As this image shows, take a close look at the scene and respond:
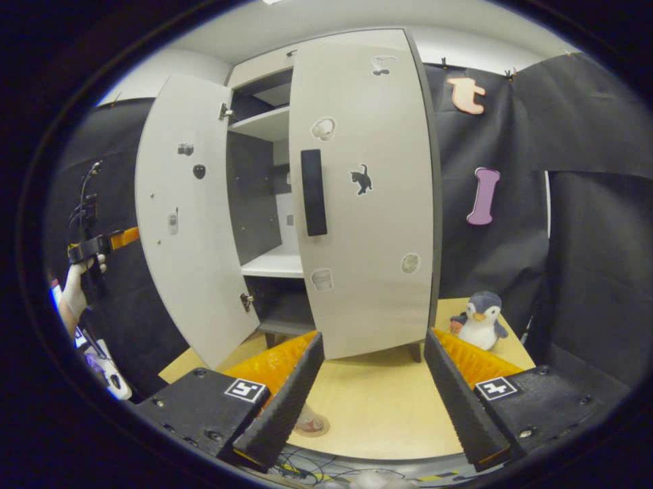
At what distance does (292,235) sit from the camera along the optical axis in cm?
77.5

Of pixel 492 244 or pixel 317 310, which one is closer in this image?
pixel 317 310

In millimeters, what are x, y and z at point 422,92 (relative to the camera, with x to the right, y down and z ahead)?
(168, -353, 301)

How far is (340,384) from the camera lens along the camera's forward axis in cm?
49.4

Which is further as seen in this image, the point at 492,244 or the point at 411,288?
the point at 492,244

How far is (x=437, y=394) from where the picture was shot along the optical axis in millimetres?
375

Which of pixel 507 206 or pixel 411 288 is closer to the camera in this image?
pixel 411 288

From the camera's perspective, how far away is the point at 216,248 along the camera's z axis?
18.58 inches

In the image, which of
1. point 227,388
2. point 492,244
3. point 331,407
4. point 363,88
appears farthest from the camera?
point 492,244

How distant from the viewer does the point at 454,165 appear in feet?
2.47

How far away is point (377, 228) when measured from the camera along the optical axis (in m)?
0.37

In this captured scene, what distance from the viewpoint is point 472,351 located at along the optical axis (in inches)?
3.45

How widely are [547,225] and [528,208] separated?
0.15 metres

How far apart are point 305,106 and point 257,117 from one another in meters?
0.23

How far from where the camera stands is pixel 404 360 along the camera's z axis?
1.762ft

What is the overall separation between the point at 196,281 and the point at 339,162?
1.275 ft

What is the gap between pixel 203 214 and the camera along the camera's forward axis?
0.43 m

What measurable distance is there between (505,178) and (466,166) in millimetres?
197

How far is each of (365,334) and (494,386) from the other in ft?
1.33

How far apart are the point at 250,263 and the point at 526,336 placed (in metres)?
1.41

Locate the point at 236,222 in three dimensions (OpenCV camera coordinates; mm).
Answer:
(-243, -66, 546)

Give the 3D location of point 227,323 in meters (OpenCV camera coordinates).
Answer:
(-0.256, 0.216, 0.471)

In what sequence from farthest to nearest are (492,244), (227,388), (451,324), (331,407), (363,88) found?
1. (492,244)
2. (451,324)
3. (331,407)
4. (363,88)
5. (227,388)
